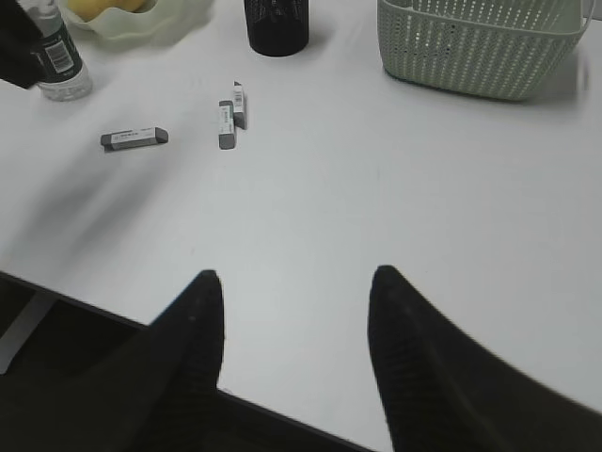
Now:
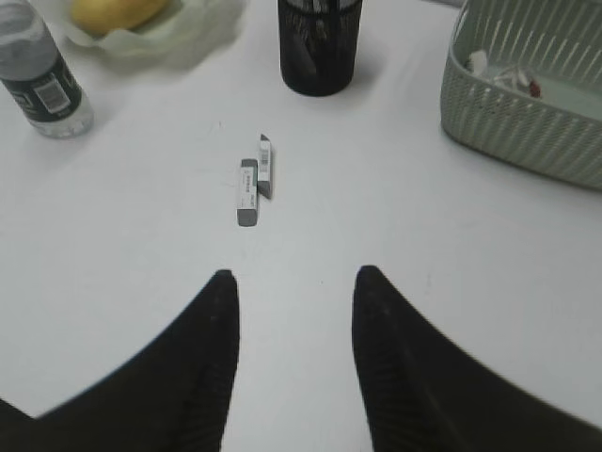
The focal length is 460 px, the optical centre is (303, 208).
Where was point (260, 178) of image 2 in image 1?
[235, 111]
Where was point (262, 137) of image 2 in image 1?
[236, 84]
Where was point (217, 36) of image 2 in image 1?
[193, 21]
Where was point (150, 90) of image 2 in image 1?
[139, 62]
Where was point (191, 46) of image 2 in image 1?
[171, 29]
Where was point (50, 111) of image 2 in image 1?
[57, 71]
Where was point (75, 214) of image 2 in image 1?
[81, 151]
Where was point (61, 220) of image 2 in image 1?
[69, 156]
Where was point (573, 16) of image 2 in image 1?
out of view
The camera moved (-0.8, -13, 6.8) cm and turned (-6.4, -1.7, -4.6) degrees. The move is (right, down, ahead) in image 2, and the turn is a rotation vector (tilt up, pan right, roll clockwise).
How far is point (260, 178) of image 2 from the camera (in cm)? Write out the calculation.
In image 1: (235, 111)
Lens distortion: small
Corrected for the turn = (235, 111) rotated by (6.4, 1.7, 4.6) degrees = (257, 52)
Disparity in y = 52 - 178 = -126 px
Pixels from centre = 52 - 208 = -156 px
Depth = (focal length × move down - pixels from centre × move ahead) / disparity = (460 × (-13) - (-156) × 6.8) / (-126) = (-5980 - (-1060.8)) / (-126) = -4919.2 / (-126) = 39.0 cm
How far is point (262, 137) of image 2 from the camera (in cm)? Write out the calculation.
In image 1: (236, 84)
Lens distortion: small
Corrected for the turn = (236, 84) rotated by (6.4, 1.7, 4.6) degrees = (260, 23)
Disparity in y = 23 - 137 = -114 px
Pixels from centre = 23 - 208 = -185 px
Depth = (focal length × move down - pixels from centre × move ahead) / disparity = (460 × (-13) - (-185) × 6.8) / (-114) = (-5980 - (-1258)) / (-114) = -4722 / (-114) = 41.4 cm
